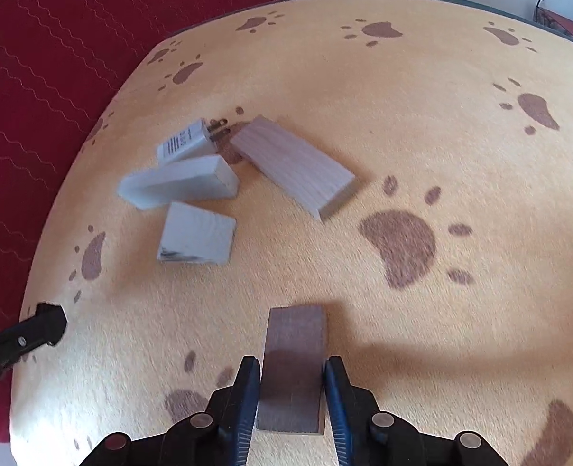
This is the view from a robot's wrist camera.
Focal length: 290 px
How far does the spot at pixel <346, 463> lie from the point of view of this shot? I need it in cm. Its depth is about 6 centimeters.
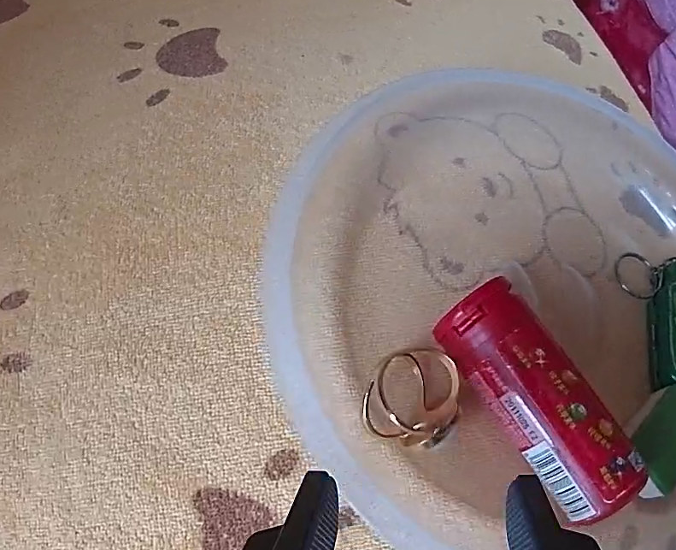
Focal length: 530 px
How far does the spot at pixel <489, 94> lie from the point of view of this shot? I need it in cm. Its depth is about 23 centimeters.
